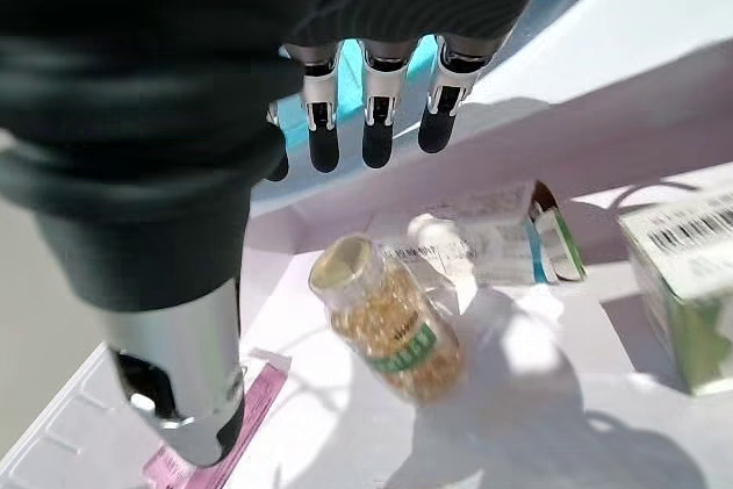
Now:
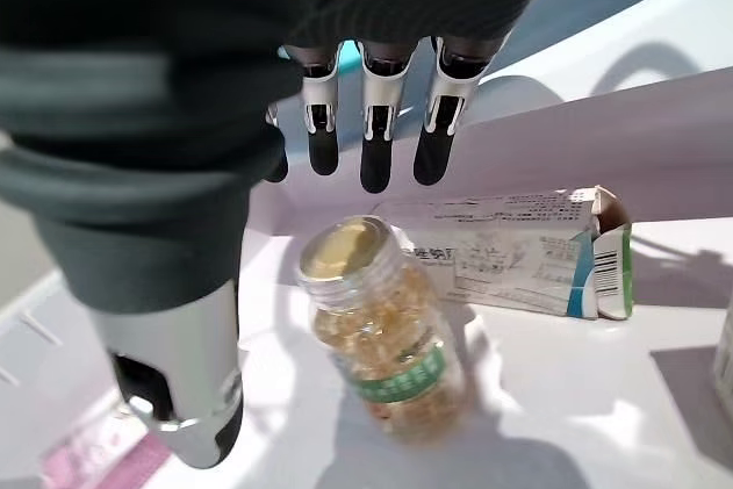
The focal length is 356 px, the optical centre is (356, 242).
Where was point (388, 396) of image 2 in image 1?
[396, 368]
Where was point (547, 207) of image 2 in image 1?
[498, 202]
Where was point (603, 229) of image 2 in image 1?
[544, 211]
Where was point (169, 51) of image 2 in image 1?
on the gripper
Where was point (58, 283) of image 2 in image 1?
hidden
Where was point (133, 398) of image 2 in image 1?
on the gripper
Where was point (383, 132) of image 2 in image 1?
moved
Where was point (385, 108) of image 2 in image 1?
moved
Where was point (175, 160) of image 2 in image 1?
on the gripper
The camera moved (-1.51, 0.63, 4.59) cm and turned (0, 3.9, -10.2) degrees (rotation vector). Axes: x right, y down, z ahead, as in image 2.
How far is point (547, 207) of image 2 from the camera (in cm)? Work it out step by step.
In image 1: (498, 202)
Lens distortion: small
With the camera's turn undone = (498, 202) rotated by (0, -3.9, 10.2) degrees = (475, 226)
Parallax in x = 475 - 547 = -72 px
Pixels from centre = 475 - 356 = 119 px
Depth = (focal length * move right - pixels from centre * move ahead) / parallax = (356 * (-1.51) - 119 * 4.59) / (-72) = (-537.56 - 546.21) / (-72) = -1083.77 / (-72) = 15.1 cm
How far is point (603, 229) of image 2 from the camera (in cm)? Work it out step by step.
In image 1: (544, 211)
Lens distortion: small
With the camera's turn undone = (544, 211) rotated by (0, -3.9, 10.2) degrees = (517, 243)
Parallax in x = 517 - 603 = -86 px
Pixels from centre = 517 - 356 = 161 px
Depth = (focal length * move right - pixels from centre * move ahead) / parallax = (356 * (-1.51) - 161 * 4.59) / (-86) = (-537.56 - 738.99) / (-86) = -1276.55 / (-86) = 14.8 cm
